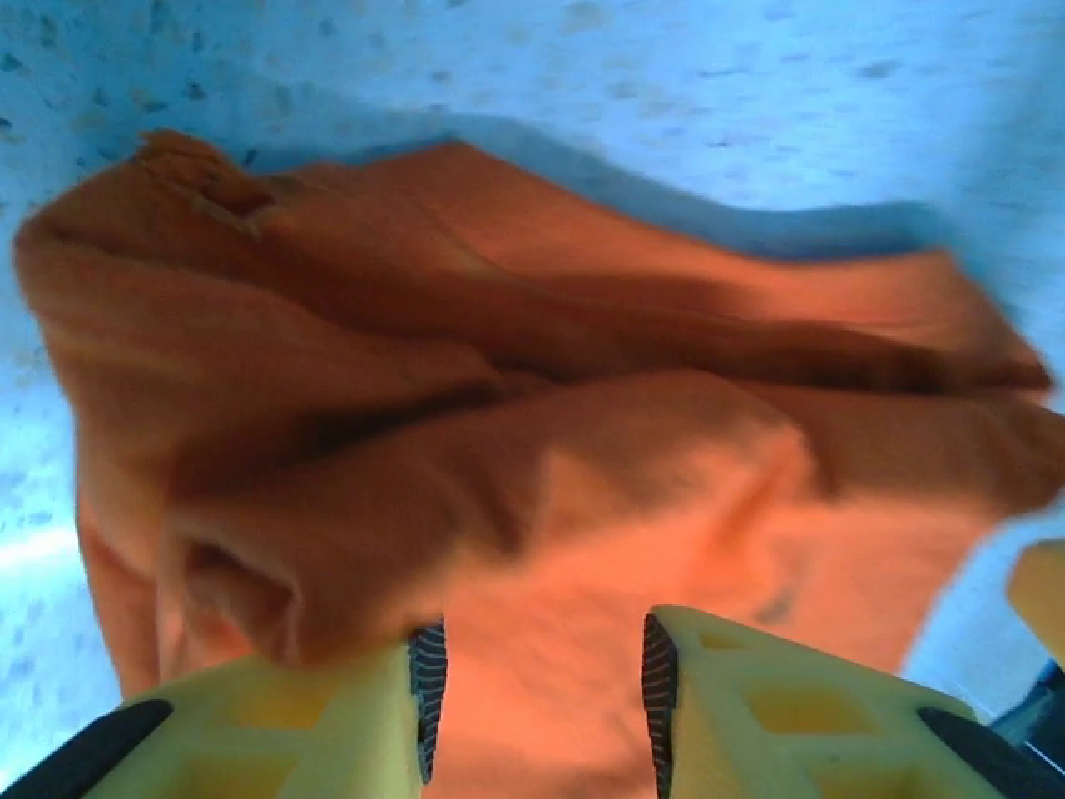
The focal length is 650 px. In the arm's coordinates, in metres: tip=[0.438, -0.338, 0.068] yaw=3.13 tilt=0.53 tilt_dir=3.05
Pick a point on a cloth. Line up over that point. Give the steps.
Cloth: pixel (390, 395)
Going straight down, the gripper lands at: (421, 466)
Offset right in the image: about -0.009 m
Offset up in the image: about 0.029 m
Image right, in the arm's axes = (cos(yaw), sin(yaw)) = (cos(3.13), sin(3.13)) = (-1.000, 0.012)
Image up, in the arm's axes = (-sin(yaw), cos(yaw)) = (-0.012, -1.000)
Move = offset right * image right + offset up * image up = -0.009 * (-1.000, 0.012) + 0.029 * (-0.012, -1.000) = (0.009, -0.029) m
Target = tip + move = (0.438, -0.338) + (0.009, -0.029) = (0.447, -0.367) m
Length of the move = sqrt(0.009^2 + (-0.029)^2) = 0.030 m
Already lined up (within 0.02 m)? 0.030 >= 0.02, so no
